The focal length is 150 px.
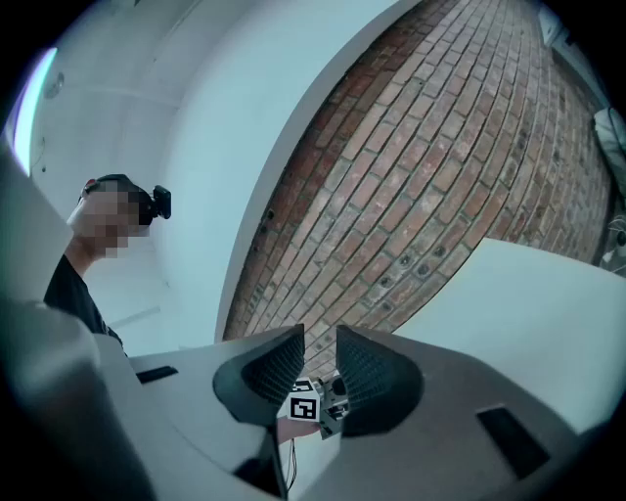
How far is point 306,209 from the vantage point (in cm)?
53.6

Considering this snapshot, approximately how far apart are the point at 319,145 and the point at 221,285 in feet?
2.386

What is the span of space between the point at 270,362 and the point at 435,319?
539 millimetres

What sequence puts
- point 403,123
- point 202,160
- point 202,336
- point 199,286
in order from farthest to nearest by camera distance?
point 202,336 → point 199,286 → point 202,160 → point 403,123

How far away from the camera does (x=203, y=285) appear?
70.9 cm

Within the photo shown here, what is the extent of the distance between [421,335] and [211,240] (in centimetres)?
91.2

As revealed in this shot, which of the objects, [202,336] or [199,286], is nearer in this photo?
[199,286]

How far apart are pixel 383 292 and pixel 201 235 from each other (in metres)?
0.838

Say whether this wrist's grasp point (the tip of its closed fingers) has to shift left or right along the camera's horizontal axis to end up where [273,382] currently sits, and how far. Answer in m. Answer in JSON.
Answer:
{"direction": "left", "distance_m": 0.017}

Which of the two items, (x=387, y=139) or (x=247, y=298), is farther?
(x=247, y=298)

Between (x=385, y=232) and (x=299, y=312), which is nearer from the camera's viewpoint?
(x=385, y=232)

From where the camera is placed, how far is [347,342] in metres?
0.092

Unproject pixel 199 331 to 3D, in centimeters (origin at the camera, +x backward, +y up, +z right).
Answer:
(-94.3, -67.3, -95.0)

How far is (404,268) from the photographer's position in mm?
421

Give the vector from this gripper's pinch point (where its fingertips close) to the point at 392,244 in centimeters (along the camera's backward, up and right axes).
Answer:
(-32.0, 7.0, 25.0)

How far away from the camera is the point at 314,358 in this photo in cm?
64.0

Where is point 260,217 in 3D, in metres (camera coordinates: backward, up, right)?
(-0.565, 0.128, -0.215)

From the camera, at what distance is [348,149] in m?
0.432

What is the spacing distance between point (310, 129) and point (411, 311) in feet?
2.460

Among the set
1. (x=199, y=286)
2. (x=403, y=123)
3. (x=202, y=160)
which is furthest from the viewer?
(x=199, y=286)

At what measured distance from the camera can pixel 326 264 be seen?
53.7 cm

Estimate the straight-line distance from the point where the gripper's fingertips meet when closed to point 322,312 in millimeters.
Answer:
513

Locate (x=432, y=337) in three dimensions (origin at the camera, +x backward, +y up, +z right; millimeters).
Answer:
(-375, -295, 399)

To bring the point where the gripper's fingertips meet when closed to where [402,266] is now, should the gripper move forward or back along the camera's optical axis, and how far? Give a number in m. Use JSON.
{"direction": "forward", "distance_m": 0.316}

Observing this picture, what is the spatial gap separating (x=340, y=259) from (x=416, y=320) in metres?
0.332

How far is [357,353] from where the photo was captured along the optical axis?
8.1 cm

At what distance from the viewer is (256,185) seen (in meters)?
0.444
